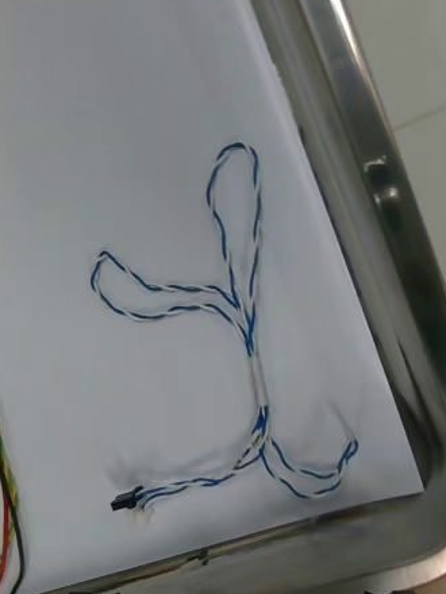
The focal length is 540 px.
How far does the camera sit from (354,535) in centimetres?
18.5

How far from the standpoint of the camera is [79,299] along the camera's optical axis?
0.203 m

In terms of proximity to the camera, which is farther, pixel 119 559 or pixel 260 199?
pixel 119 559

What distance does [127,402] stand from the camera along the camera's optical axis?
0.673 feet

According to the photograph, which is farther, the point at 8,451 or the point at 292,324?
the point at 8,451

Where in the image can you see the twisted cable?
(258, 381)

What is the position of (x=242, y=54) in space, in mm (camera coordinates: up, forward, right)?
(80, 184, 7)

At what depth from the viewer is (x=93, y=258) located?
0.658 feet

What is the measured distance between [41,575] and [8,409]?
75 millimetres

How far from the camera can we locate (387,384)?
7.37 inches

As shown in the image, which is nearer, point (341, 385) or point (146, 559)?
point (341, 385)

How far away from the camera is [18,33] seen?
0.195 meters

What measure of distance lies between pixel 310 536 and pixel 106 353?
10.4 cm

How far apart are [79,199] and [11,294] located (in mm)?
46

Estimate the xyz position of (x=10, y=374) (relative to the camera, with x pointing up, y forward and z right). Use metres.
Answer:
(-0.031, 0.212, -0.084)

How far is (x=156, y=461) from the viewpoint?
0.675ft

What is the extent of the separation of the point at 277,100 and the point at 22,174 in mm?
95

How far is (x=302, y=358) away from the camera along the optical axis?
0.630ft
